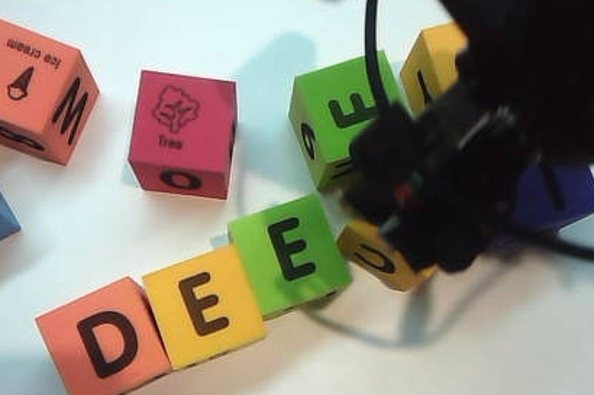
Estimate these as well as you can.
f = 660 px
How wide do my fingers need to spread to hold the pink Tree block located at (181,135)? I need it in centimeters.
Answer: Roughly 5.2 cm.
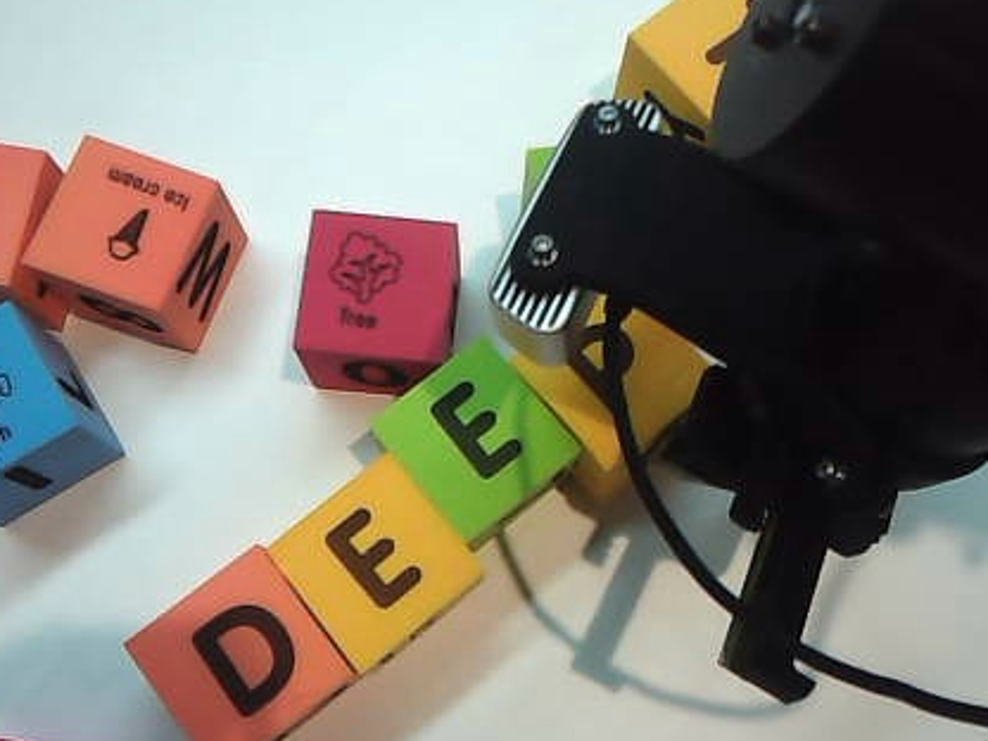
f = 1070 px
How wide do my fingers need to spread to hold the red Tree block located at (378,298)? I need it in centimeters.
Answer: Roughly 5.2 cm.
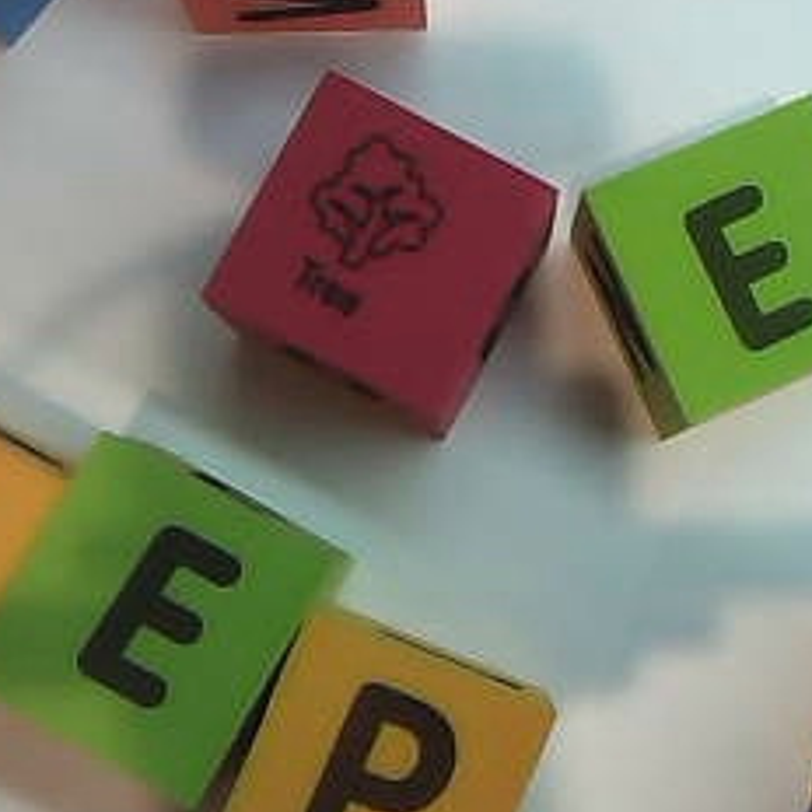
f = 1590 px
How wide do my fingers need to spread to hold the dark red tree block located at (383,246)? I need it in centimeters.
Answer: Roughly 5.2 cm.
